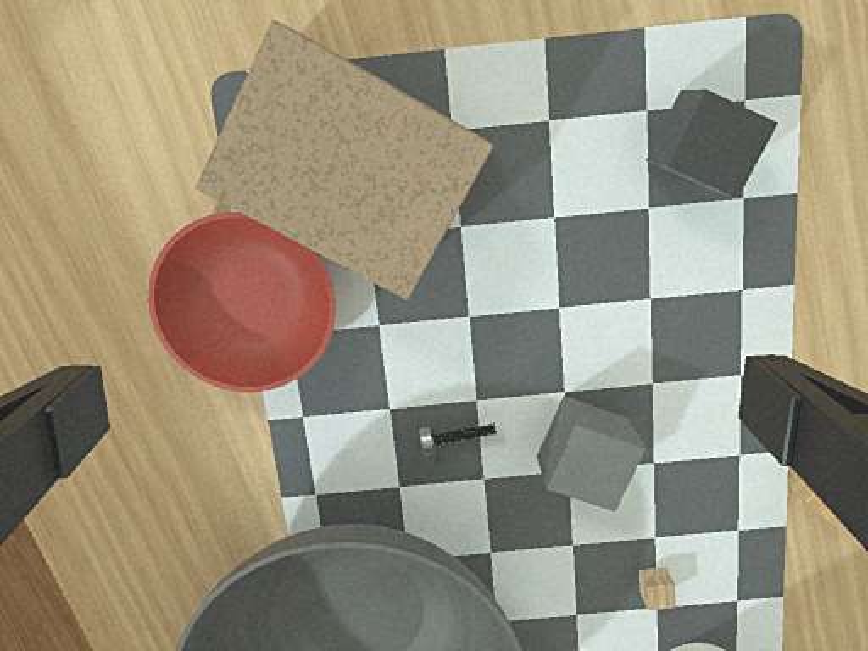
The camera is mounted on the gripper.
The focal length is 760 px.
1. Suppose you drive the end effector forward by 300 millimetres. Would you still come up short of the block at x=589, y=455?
No
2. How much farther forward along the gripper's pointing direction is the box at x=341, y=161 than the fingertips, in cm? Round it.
21 centimetres
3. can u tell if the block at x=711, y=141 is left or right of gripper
Right
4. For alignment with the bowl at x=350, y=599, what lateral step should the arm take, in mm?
Left: 45 millimetres
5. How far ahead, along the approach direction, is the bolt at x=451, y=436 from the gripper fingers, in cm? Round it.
27 centimetres
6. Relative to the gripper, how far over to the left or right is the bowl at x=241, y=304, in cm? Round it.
Left: 10 centimetres
